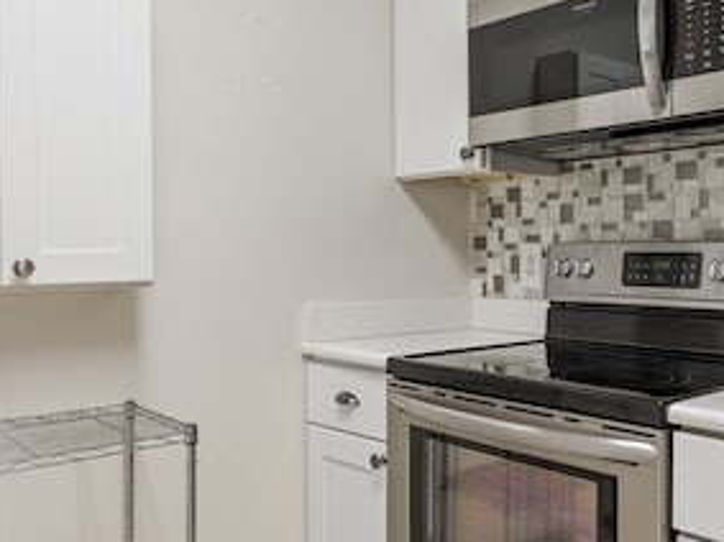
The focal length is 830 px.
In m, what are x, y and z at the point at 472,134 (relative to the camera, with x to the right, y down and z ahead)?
(0.28, -0.35, 2.09)

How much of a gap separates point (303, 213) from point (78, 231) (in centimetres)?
68

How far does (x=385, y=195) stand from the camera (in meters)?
2.44

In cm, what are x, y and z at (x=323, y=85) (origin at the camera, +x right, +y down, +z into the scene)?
(-10, -52, 231)

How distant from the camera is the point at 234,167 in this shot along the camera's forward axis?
7.07ft

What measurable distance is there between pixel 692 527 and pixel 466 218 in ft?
4.82

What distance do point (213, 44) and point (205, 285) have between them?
603mm

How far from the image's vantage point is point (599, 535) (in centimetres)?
144

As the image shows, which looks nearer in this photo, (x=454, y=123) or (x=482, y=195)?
(x=454, y=123)

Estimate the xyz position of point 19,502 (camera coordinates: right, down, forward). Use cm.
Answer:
(-73, 49, 187)

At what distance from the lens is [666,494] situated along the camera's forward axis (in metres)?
1.33

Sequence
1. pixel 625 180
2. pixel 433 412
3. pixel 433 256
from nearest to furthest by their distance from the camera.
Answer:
pixel 433 412 → pixel 625 180 → pixel 433 256

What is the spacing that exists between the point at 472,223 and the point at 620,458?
135 cm

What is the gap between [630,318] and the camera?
2.04 m

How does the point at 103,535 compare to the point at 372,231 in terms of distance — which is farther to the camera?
the point at 372,231

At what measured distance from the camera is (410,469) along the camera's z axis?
6.14 ft

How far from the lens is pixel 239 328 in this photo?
217 centimetres

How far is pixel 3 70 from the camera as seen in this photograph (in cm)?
165

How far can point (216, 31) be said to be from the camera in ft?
6.95

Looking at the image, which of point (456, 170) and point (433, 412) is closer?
point (433, 412)

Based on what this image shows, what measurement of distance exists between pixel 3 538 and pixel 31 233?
67 cm

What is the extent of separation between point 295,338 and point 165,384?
37cm

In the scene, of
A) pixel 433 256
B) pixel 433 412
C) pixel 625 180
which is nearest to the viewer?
pixel 433 412
